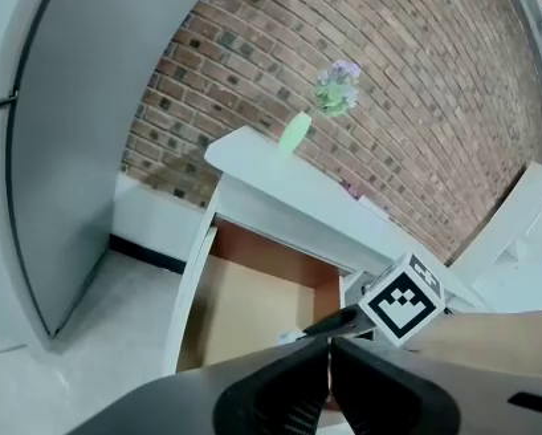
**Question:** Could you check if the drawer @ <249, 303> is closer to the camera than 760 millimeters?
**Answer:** yes

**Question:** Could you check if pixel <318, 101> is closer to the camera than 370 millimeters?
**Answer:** no

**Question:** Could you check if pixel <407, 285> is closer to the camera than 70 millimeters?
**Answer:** no

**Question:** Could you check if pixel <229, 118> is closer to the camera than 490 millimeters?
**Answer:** no

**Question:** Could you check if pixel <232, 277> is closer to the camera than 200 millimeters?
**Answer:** no

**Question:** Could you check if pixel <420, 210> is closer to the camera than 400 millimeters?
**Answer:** no

